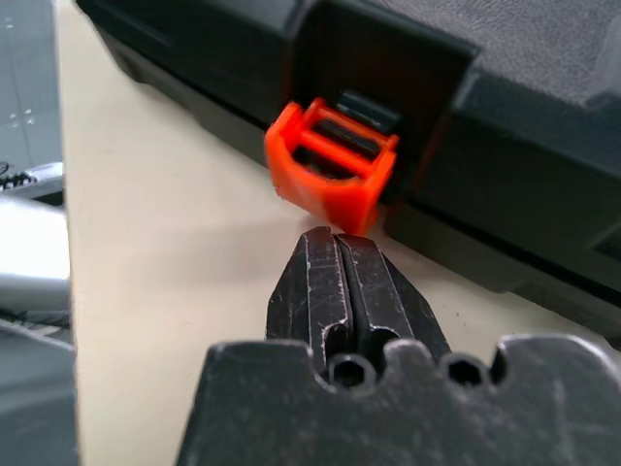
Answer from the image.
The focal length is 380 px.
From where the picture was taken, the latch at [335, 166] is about 9.0cm away.
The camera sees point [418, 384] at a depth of 5.0cm.
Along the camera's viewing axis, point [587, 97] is 6.4cm out.
